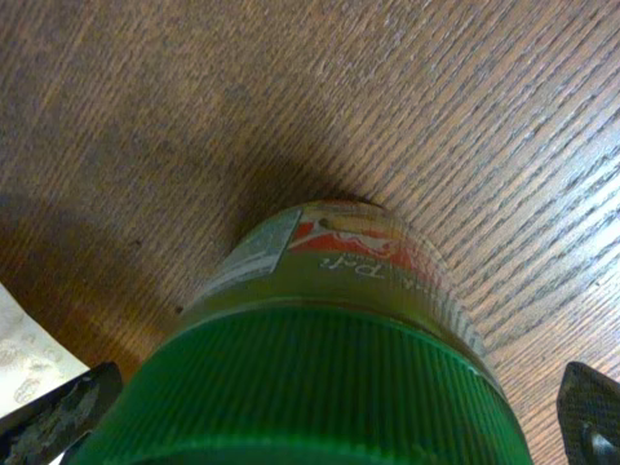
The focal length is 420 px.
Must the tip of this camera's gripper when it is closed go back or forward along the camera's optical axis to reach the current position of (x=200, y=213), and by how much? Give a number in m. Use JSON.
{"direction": "forward", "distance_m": 0.027}

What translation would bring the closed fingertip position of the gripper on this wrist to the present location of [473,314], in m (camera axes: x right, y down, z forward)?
(0.041, -0.010, 0.027)

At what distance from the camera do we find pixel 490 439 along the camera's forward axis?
45mm

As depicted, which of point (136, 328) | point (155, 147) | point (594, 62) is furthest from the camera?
point (136, 328)

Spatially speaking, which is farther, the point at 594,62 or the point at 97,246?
the point at 97,246

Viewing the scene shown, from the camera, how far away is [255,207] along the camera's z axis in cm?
11.9

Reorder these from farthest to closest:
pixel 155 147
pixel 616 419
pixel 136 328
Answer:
1. pixel 136 328
2. pixel 155 147
3. pixel 616 419

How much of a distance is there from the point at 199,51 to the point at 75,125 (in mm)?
41

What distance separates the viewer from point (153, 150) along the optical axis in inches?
4.62

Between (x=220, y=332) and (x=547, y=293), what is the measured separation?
3.98 inches

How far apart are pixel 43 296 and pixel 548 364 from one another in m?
0.159

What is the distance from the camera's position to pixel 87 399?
82 millimetres

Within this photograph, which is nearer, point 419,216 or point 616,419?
point 616,419

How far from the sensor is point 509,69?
0.323 ft

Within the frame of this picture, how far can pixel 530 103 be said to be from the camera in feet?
0.329

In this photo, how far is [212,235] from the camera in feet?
0.405

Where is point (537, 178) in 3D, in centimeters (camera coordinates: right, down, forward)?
(6.0, -1.4, 10.6)

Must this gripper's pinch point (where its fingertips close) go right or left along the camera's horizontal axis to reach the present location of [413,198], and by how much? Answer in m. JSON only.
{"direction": "right", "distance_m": 0.021}

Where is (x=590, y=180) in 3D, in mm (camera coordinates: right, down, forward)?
(74, -14, 104)

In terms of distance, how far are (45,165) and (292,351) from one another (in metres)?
0.109

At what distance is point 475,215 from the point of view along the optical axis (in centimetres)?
11.1

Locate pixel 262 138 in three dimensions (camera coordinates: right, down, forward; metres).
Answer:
(-0.012, -0.025, 0.112)

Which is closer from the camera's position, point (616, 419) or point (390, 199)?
point (616, 419)

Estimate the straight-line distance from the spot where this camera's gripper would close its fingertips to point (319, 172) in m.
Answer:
0.054

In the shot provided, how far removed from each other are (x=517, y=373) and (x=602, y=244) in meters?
0.047

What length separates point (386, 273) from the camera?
64 millimetres

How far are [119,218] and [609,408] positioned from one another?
0.416 feet
